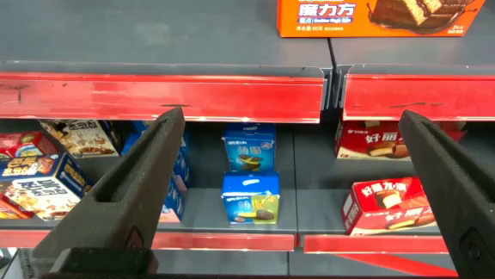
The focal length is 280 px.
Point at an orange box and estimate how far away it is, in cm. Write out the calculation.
Position in the image: (337, 4)
Opposite edges: (278, 4), (482, 4)
Size in the image = 482 - 278 = 204 px
Real size ≈ 18.2 cm
Depth = focal length × real size / size in the image = 280 × 18.2 / 204 = 25.0 cm
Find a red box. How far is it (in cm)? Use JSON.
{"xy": [387, 205], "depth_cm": 48.7}
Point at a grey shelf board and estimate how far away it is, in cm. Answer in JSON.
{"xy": [157, 30], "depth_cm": 27.0}
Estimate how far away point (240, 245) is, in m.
0.570
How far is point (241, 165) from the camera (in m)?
0.610
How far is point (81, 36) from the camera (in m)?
0.260
